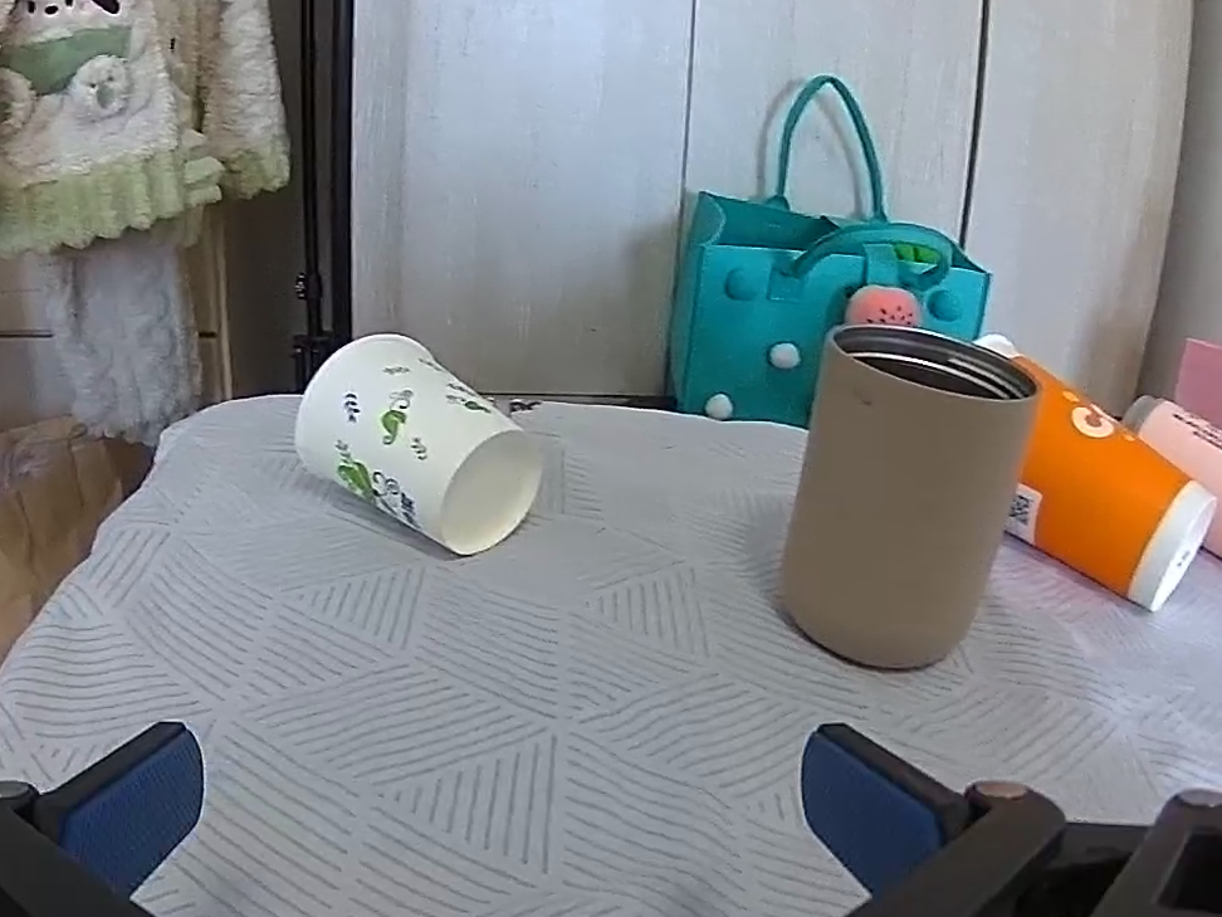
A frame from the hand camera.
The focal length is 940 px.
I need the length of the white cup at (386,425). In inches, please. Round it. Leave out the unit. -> 4
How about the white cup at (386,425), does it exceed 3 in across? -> no
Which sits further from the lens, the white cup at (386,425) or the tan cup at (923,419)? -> white cup
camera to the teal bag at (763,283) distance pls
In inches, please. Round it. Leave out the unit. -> 31
